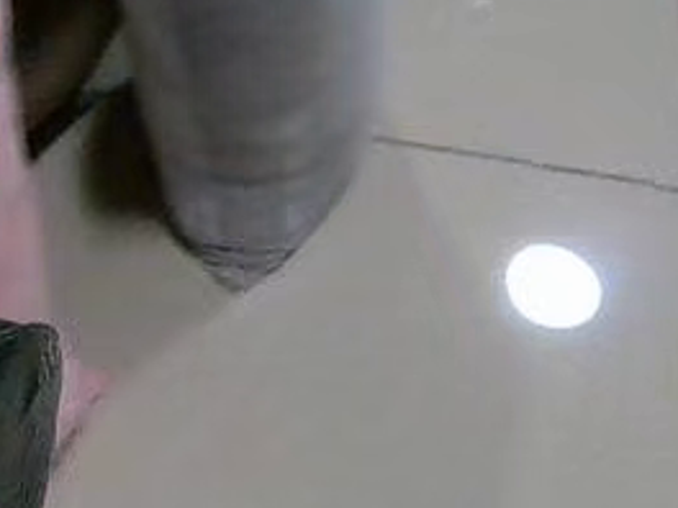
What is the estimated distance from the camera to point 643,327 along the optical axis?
751mm

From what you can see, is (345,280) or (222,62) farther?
(345,280)

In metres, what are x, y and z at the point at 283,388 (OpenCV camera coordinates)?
(-0.037, 0.088, 0.674)

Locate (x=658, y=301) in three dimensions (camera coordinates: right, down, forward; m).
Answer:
(0.233, 0.035, 0.765)

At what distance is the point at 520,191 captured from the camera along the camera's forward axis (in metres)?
0.795

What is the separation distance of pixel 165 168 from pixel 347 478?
0.224 meters

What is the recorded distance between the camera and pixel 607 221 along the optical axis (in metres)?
0.795

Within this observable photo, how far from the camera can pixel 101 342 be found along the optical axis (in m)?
0.668

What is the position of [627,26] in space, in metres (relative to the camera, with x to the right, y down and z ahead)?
(0.246, -0.194, 0.899)

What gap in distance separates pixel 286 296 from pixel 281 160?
0.123 meters

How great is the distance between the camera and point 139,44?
1.743ft

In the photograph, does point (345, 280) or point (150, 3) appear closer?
point (150, 3)

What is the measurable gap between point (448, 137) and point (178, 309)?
0.847 ft

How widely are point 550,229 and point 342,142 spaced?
0.202 meters

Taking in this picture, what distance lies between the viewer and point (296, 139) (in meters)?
0.612

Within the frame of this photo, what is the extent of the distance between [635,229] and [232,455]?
35.8 cm

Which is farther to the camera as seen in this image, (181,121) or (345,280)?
(345,280)

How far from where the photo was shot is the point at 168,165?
2.084ft

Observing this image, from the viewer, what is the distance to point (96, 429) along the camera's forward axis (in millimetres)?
638

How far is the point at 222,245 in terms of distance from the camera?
684 millimetres

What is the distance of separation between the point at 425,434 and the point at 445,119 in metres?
0.267
